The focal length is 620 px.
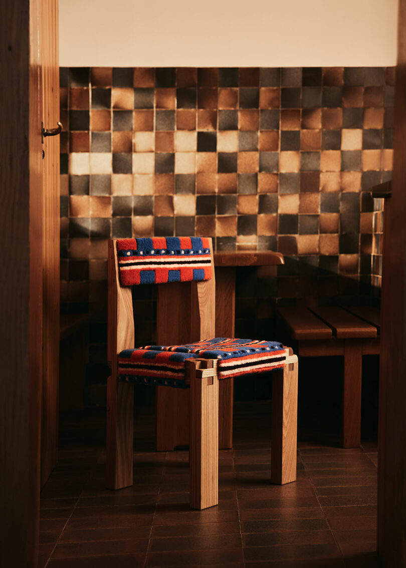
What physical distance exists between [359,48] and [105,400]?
256 cm

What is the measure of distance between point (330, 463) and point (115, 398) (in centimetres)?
98

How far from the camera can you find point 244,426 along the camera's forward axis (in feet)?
10.6

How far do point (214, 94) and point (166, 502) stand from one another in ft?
7.70

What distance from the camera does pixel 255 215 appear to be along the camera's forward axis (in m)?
3.67

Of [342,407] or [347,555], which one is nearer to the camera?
[347,555]

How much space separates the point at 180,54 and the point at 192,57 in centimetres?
7

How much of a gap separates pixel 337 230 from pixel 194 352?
1779 millimetres

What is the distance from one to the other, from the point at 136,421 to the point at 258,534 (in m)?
1.50

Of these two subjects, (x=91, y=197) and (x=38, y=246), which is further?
(x=91, y=197)

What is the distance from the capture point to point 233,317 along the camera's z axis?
291 cm

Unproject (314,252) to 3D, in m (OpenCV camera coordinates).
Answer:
(0.66, -0.19, 3.71)

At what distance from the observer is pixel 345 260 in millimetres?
3727

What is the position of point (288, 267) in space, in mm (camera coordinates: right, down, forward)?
(509, -97, 3699)

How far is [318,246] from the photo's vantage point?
3705mm

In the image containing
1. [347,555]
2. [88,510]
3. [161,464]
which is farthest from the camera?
[161,464]

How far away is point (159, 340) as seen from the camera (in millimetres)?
2797

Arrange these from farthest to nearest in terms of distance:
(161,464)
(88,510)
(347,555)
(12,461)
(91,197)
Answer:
(91,197) > (161,464) > (88,510) > (347,555) > (12,461)

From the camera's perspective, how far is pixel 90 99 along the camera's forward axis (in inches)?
141

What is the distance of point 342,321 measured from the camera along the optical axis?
9.95 feet

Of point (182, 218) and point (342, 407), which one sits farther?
point (182, 218)

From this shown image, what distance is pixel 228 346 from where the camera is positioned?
237cm

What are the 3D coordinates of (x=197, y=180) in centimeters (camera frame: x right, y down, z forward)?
(-3, -61, 364)
